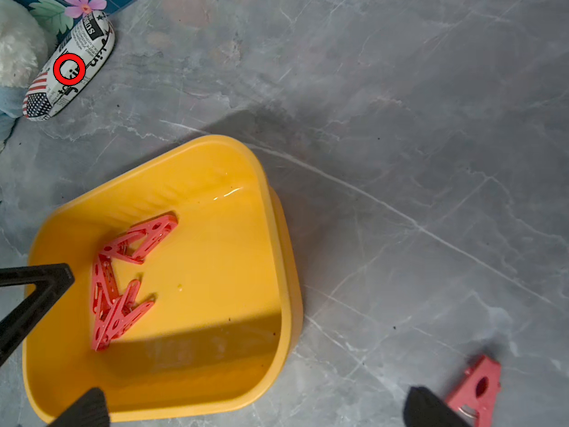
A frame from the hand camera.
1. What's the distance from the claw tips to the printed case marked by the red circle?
About 41.8 centimetres
